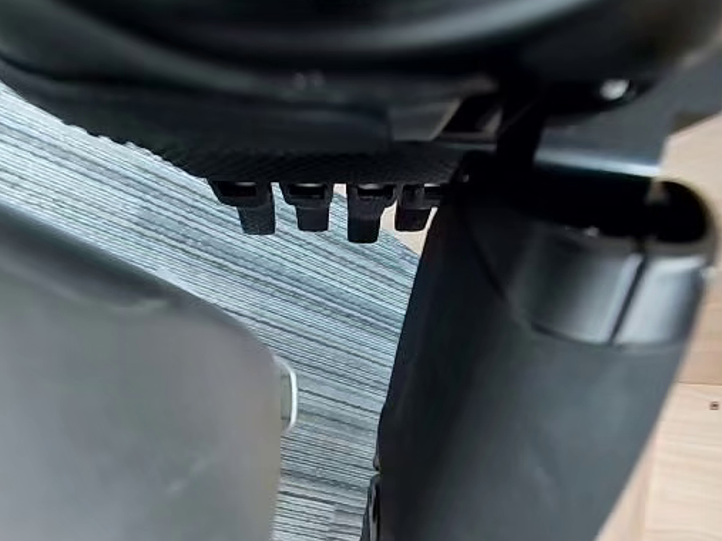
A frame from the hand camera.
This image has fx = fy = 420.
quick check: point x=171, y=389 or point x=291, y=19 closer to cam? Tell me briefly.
The nearer to the camera, of point x=171, y=389 and point x=291, y=19, is point x=291, y=19.

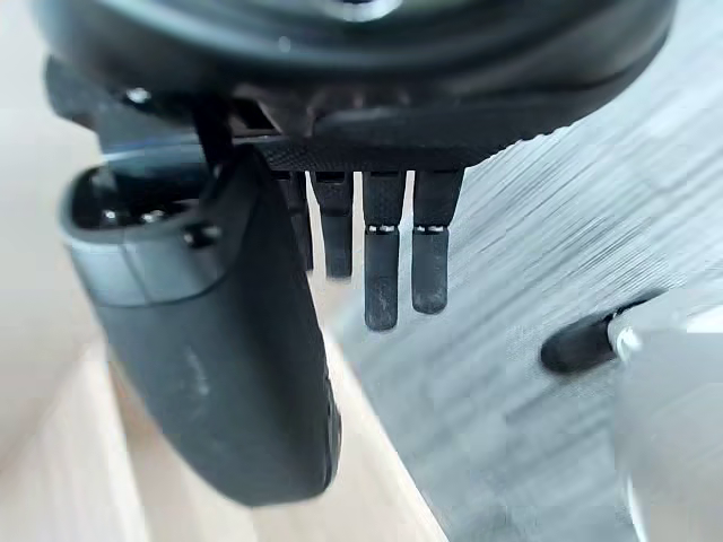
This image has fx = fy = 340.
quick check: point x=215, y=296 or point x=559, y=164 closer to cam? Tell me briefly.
The nearer to the camera, of point x=215, y=296 and point x=559, y=164, is point x=215, y=296.

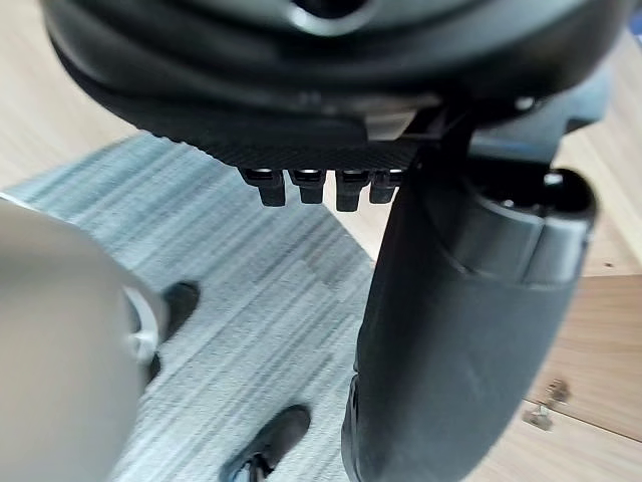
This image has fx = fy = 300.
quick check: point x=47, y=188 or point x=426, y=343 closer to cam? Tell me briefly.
The nearer to the camera, of point x=47, y=188 and point x=426, y=343, is point x=426, y=343.

